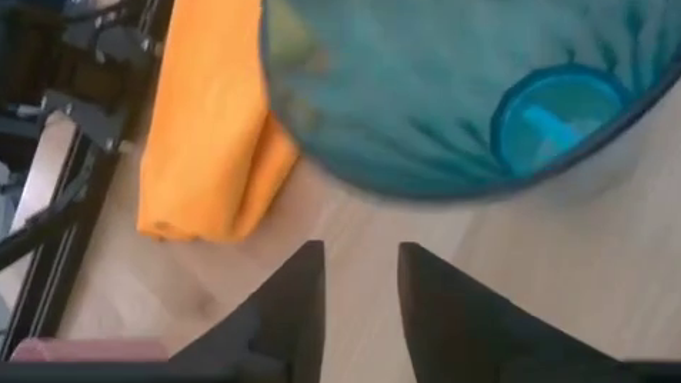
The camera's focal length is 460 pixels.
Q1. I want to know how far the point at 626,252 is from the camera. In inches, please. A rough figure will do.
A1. The depth is 8 inches.

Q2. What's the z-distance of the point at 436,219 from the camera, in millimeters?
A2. Close to 255 millimeters.

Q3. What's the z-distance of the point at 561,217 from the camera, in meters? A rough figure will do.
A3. Approximately 0.22 meters.

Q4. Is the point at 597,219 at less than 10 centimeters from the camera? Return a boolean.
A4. false

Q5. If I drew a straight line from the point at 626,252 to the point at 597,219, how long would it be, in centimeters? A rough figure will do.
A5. 2 centimeters or so.

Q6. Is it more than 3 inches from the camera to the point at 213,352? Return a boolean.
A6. false

